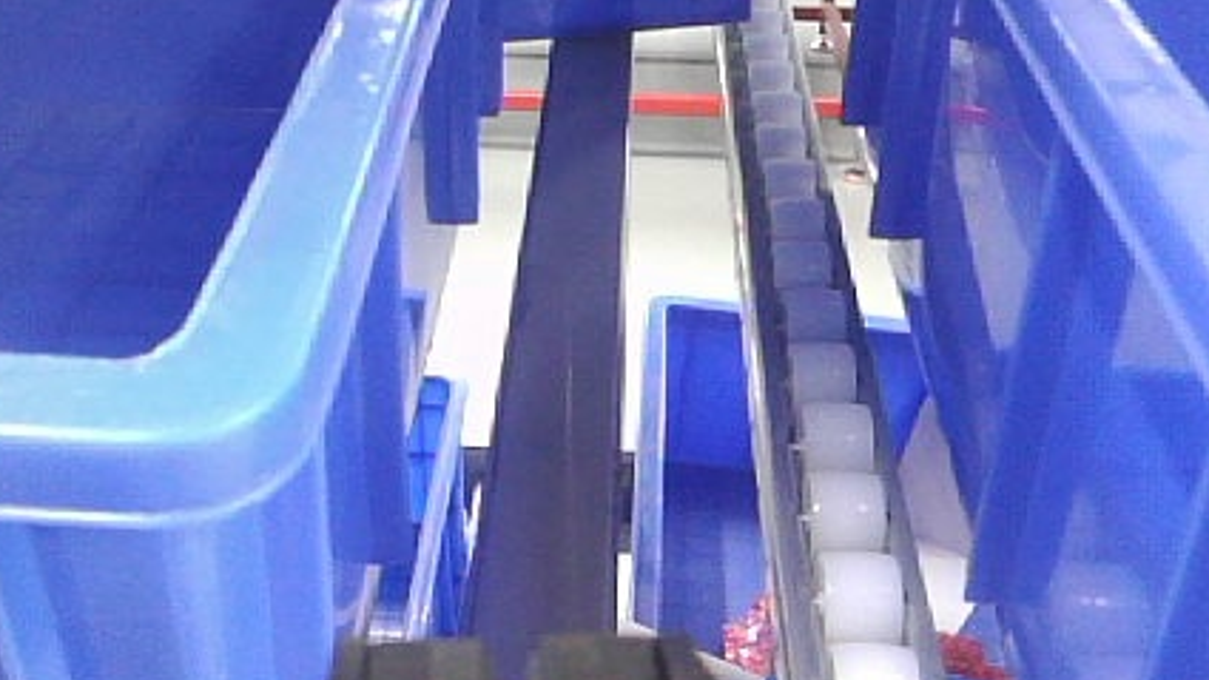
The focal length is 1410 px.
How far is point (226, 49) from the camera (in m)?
0.605
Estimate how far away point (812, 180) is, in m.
0.598
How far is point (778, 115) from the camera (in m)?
0.644
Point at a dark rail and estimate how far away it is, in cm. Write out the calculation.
Location: (561, 317)
Endpoints: (501, 362), (620, 365)
Apparent size = sqrt((620 - 501)**2 + (365 - 362)**2) = 119 px
Real size ~ 3.8 cm
Depth = focal length * real size / apparent size = 1410 * 3.8 / 119 = 45.0 cm
